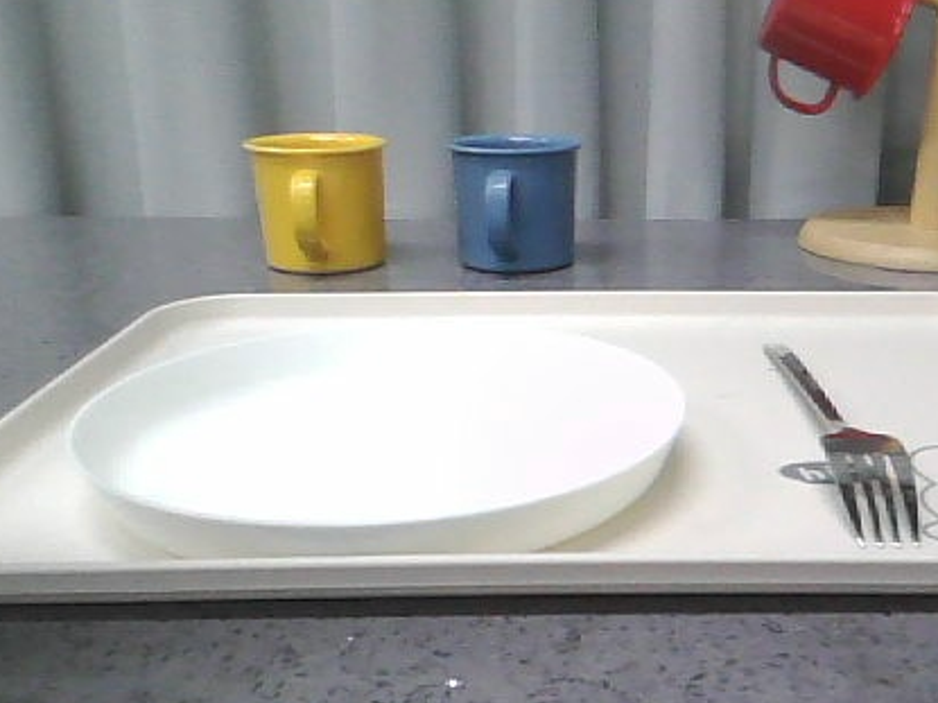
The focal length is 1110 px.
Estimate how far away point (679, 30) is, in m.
0.72
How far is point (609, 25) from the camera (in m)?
0.79
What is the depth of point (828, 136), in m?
0.76
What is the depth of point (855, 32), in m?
0.61
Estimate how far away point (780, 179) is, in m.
0.78
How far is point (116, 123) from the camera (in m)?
0.81
